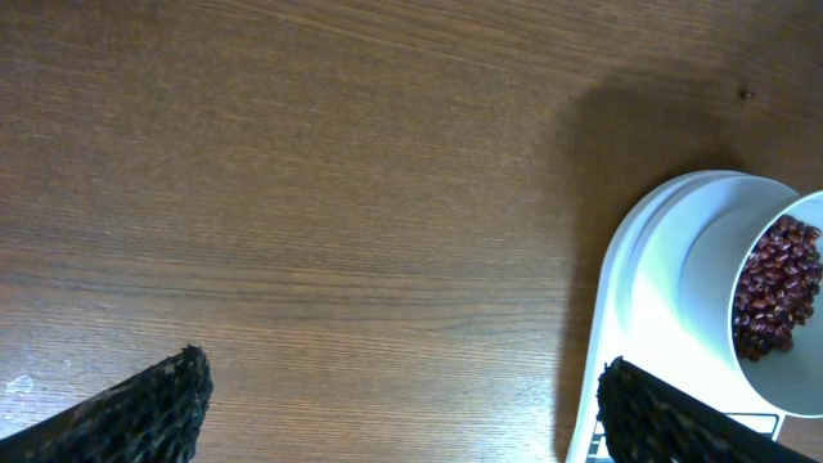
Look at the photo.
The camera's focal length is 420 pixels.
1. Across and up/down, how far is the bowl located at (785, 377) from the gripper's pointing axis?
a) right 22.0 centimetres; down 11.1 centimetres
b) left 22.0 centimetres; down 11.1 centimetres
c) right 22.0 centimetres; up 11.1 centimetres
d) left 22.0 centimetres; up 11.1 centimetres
a)
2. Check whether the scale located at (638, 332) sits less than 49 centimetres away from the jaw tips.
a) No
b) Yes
b)
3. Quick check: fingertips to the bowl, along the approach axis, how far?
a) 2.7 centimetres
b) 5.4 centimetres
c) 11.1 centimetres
c)
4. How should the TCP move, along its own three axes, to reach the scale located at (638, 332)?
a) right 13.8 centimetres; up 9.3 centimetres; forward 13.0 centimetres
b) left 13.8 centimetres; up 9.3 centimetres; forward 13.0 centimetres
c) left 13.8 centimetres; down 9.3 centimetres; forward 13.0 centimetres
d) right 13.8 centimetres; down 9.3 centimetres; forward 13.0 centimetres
d)
